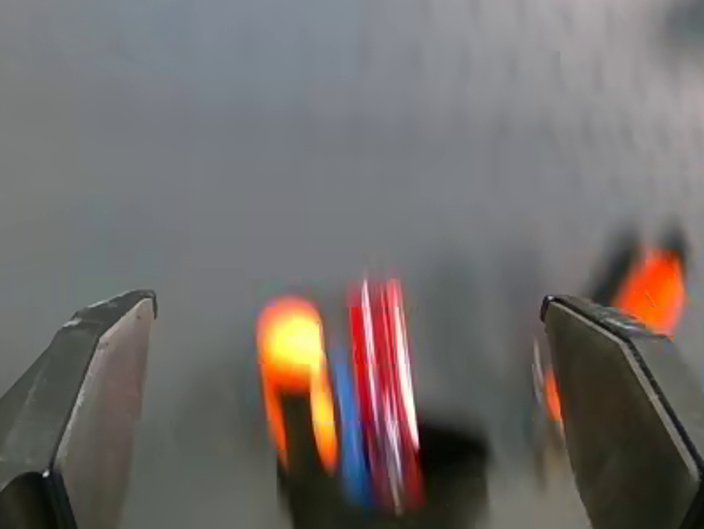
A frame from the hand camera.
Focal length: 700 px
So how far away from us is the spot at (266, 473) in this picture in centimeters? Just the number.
33.3
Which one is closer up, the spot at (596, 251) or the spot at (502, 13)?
spot at (502, 13)
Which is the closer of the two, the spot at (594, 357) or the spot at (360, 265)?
spot at (594, 357)
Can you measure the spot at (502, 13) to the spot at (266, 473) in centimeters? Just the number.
23.5
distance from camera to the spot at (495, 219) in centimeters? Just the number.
34.1
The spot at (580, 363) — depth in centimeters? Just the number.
11.1
